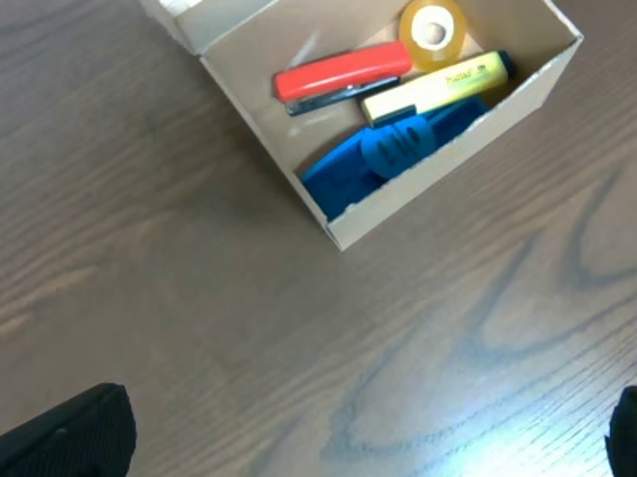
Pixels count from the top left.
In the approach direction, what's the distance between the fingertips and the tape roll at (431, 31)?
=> 0.358 m
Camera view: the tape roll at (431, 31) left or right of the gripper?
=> right
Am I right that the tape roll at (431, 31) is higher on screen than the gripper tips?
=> yes
